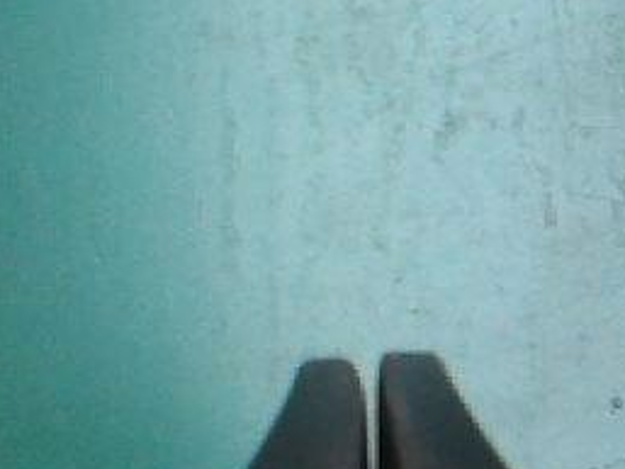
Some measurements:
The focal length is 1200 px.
Measured from the camera, point x=521, y=317 is 30 cm away.
The 3D distance between point x=609, y=377 and point x=122, y=32 comes to 15 cm.
The distance from the camera to point x=499, y=370 is 30 cm.
Along the camera's viewing axis, point x=297, y=127 is 30 cm out.
Seen from the camera, point x=305, y=239 lies at a depth of 30 cm.
The distance from the camera to point x=609, y=377 is 31 cm.
